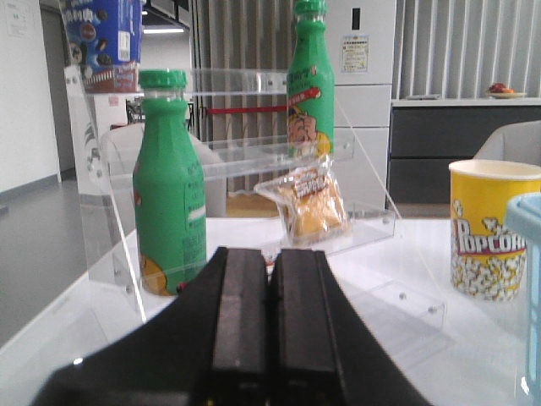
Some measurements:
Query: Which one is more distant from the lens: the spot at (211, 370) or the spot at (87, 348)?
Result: The spot at (87, 348).
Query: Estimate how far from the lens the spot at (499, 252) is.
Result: Approx. 55.3 cm.
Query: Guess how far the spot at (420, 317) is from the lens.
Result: Approx. 53.6 cm.
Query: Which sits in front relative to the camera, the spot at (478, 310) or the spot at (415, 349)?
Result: The spot at (415, 349).
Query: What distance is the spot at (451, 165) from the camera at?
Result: Approx. 60.1 cm.
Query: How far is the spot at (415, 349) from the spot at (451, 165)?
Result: Approx. 26.8 cm.
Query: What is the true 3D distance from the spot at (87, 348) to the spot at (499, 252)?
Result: Approx. 52.8 cm.
